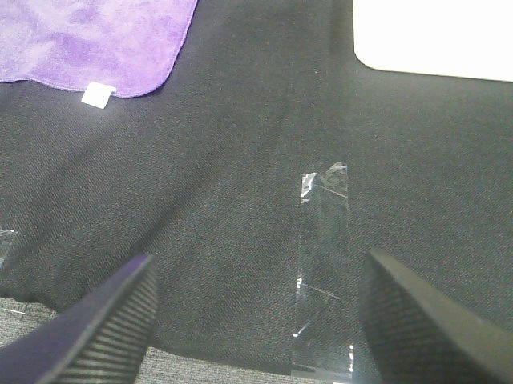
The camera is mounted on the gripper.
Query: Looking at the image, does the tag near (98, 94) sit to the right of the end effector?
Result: No.
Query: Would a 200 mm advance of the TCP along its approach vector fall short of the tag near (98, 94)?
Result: Yes.
